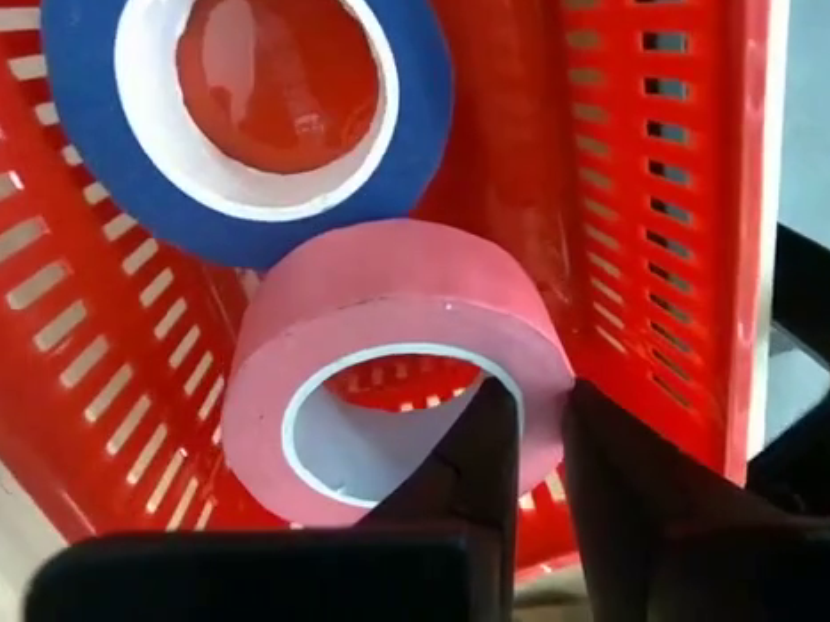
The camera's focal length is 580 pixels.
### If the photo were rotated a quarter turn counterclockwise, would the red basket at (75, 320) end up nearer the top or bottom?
Bottom

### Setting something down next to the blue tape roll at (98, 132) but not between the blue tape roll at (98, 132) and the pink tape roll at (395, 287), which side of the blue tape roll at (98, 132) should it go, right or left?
Left

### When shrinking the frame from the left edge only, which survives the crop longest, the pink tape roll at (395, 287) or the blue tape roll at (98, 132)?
The pink tape roll

